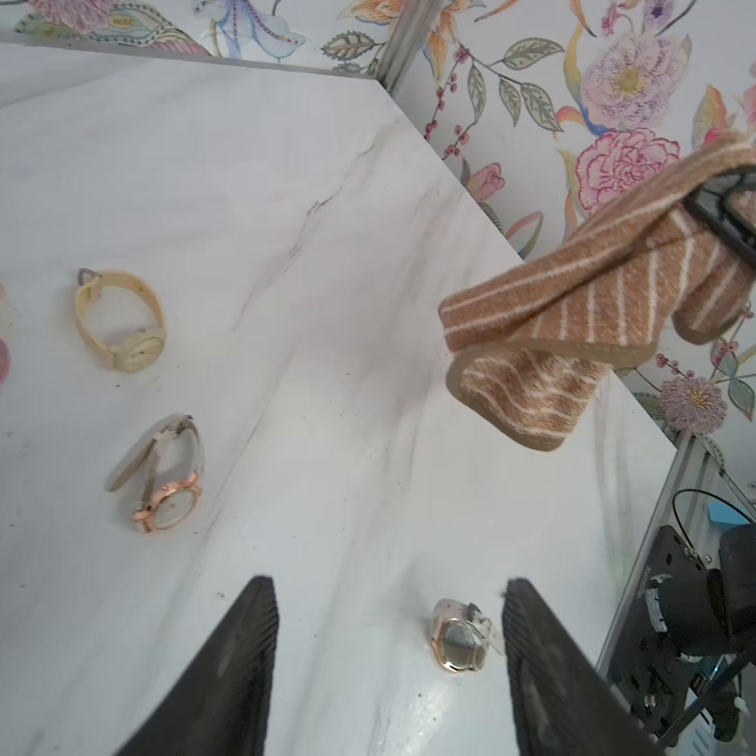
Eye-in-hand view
Aligning with the pale beige strap seen at (93, 282). Lateral correction? Vertical correction? Measure in centimetres. Leave out the unit. Count right and down as positive. -21.2, -0.2
Need to align with the cloth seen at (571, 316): what's my horizontal and vertical correction? Measure in centimetres. Leave out the unit. Count right and down as positive. 7.9, -1.3
How far is it, along the gripper's heading, from the fingertips to the pale beige strap seen at (93, 282)? Measure in centimetres. Leave out the unit. 22.2
